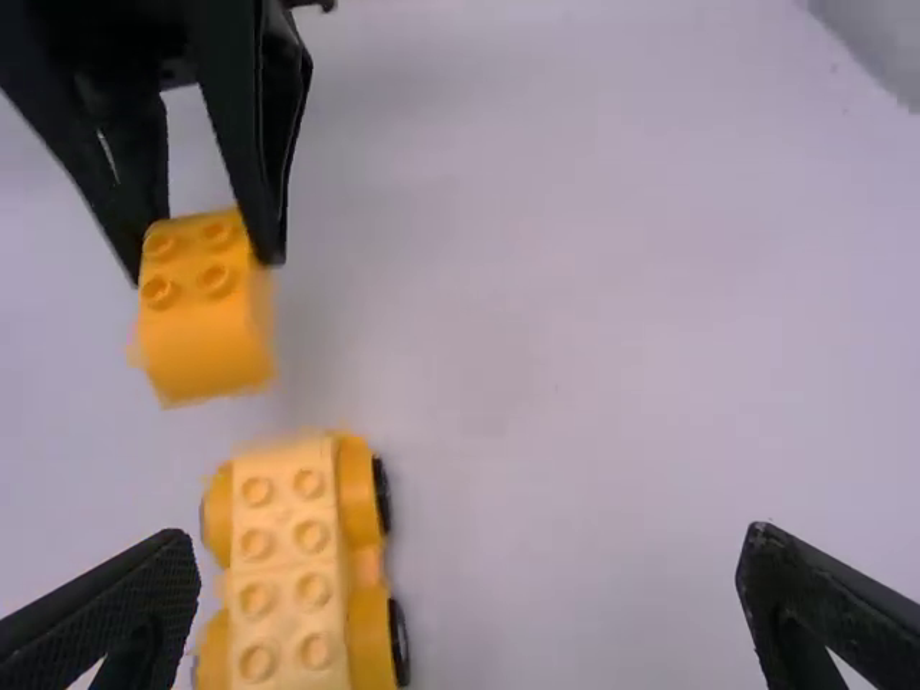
[request] Would the tool's pointing direction hit within 4 cm of the held block? Return a boolean.
[reply] False
